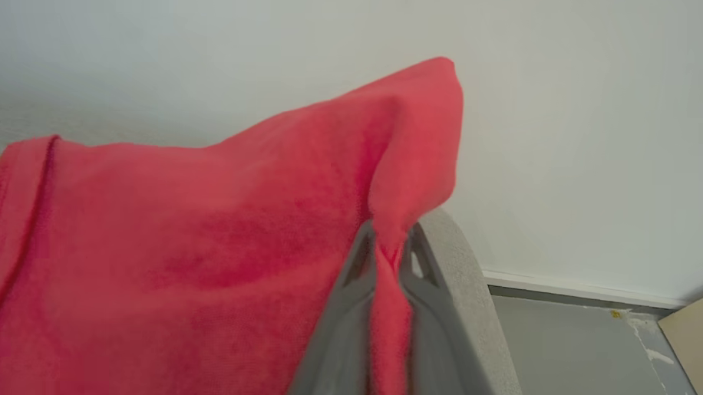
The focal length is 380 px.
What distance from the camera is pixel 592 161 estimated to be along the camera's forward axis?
1.378 feet

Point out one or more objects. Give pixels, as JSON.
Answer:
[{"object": "grey bench", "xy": [469, 298]}, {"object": "red garment", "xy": [143, 260]}]

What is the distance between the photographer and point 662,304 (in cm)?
64.2

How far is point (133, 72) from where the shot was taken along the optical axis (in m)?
0.362

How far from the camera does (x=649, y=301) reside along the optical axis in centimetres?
63.4

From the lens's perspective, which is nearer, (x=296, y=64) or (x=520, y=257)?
(x=296, y=64)

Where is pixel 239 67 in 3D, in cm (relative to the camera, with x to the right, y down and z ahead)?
(-9.8, -11.7, 35.7)

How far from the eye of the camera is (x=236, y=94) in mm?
376

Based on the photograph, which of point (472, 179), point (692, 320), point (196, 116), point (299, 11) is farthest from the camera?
point (692, 320)

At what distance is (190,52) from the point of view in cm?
34.9

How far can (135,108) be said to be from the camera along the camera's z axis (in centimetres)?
38.6

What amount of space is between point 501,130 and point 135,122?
373mm

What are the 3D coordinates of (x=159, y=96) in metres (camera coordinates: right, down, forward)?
(-0.176, -0.094, 0.377)

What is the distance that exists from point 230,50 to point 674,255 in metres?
0.711

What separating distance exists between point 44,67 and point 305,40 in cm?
23.0

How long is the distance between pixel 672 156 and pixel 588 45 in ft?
0.699

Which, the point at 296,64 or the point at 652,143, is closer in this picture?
the point at 296,64

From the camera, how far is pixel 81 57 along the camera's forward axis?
1.161ft
